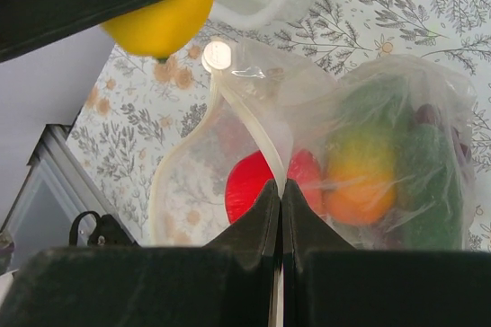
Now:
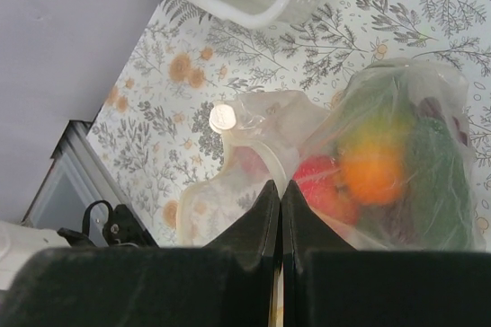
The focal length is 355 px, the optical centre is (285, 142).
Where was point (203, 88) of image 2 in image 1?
[192, 90]
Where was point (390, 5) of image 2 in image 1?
[395, 0]
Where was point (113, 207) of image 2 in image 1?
[100, 218]
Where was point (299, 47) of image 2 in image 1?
[295, 45]
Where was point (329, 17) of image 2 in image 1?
[328, 12]
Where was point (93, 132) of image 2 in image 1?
[72, 137]
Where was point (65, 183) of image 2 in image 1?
[44, 192]
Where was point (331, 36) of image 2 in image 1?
[331, 33]
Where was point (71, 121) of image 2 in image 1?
[48, 125]
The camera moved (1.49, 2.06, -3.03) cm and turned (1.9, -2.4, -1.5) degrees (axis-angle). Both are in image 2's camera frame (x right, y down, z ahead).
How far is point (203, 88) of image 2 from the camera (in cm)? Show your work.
Same point in image 1: (192, 90)
Lens distortion: small
Corrected for the turn = (192, 90) rotated by (-1.9, 2.4, 1.5) degrees = (209, 100)
Disparity in y = 100 - 88 = 12 px
Pixels from centre = 100 - 142 = -42 px
Depth = (focal length * move down - pixels from centre * move ahead) / disparity = (355 * 2.06 - (-42) * (-3.03)) / 12 = (731.3 - 127.26) / 12 = 604.04 / 12 = 50.3 cm
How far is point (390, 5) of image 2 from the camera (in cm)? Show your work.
Same point in image 1: (395, 0)
Lens distortion: small
Corrected for the turn = (395, 0) rotated by (-1.9, 2.4, 1.5) degrees = (414, 15)
Disparity in x = 414 - 390 = 24 px
Pixels from centre = 414 - 285 = 129 px
Depth = (focal length * move right - pixels from centre * move ahead) / disparity = (355 * 1.49 - 129 * (-3.03)) / 24 = (528.95 - (-390.87)) / 24 = 919.82 / 24 = 38.3 cm
